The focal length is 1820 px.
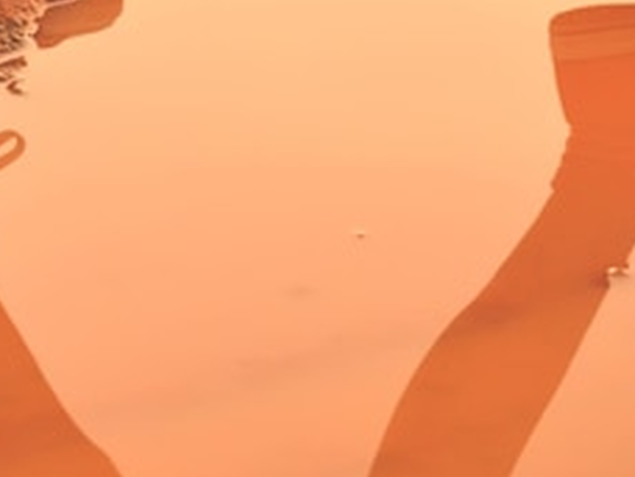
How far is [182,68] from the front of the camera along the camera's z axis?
166 cm

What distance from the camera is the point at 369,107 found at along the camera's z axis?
1568mm

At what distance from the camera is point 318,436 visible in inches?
43.4

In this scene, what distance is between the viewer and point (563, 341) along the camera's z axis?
1.20m

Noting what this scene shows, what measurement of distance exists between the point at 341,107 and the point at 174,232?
28cm

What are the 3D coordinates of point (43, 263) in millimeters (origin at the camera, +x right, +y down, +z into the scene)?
(-197, 18, 1311)

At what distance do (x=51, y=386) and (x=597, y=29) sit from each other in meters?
0.81

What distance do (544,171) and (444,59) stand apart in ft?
0.85

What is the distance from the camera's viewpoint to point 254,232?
52.8 inches

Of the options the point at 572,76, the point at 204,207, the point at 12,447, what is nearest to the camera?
the point at 12,447

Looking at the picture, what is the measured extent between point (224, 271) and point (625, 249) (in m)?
0.29

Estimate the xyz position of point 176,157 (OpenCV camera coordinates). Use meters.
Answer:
(-0.11, -0.07, 1.47)

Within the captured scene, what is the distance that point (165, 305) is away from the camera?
4.08 feet

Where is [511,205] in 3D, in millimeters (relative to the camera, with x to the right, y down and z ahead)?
(148, -26, 1398)

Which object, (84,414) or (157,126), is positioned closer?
(84,414)

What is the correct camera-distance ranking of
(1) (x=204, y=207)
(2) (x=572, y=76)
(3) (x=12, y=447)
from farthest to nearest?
(2) (x=572, y=76) > (1) (x=204, y=207) > (3) (x=12, y=447)

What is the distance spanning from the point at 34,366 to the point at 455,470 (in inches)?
11.3

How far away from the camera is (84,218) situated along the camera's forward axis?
1376 millimetres

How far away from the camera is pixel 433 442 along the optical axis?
1091mm

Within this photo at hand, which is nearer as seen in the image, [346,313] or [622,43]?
[346,313]

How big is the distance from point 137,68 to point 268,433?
0.64 m

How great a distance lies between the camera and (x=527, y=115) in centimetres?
157

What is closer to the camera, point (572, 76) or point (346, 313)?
point (346, 313)
